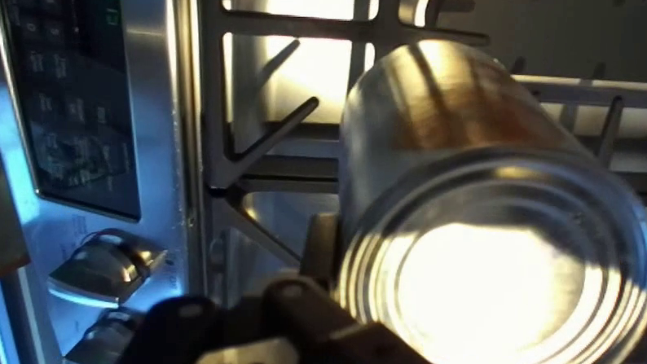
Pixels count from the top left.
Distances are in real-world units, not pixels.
Q: How far would I have to move to get from the point at (495, 155) to the point at (341, 15) in a straight line?
A: ~29.4 cm
Q: How far are the point at (597, 234) and the point at (22, 132) from each other?
A: ~39.2 cm
Q: is the point at (391, 300) further away than 20 cm from cam
A: no
Q: From the camera's point of view, which is nearer: the point at (22, 132) or the point at (379, 148)?
A: the point at (379, 148)
Q: What distance separates the point at (341, 15) from the camera?
A: ~40.2 cm
Q: The point at (391, 300) is how far from the point at (630, 326)?
A: ~5.9 cm
Q: please estimate depth for the point at (597, 234)
A: ~13.8 cm
